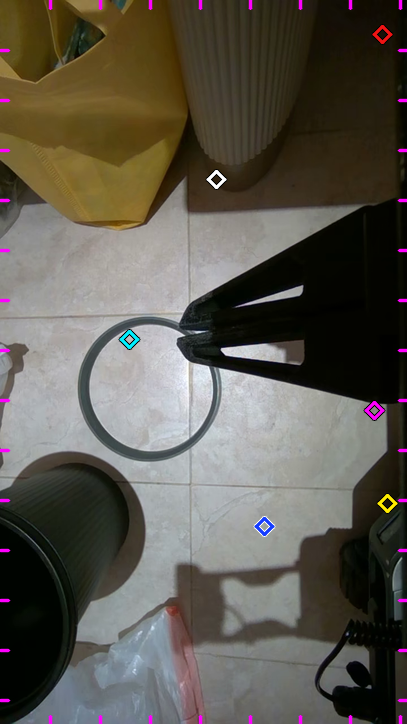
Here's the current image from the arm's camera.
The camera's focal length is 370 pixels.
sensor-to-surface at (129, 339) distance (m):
0.660
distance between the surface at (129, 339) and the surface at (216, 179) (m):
0.314
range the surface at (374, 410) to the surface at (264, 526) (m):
0.274
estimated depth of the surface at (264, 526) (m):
0.635
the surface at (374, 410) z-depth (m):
0.612
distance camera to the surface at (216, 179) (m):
0.617
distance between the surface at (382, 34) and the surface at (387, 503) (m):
0.791
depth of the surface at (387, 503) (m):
0.609
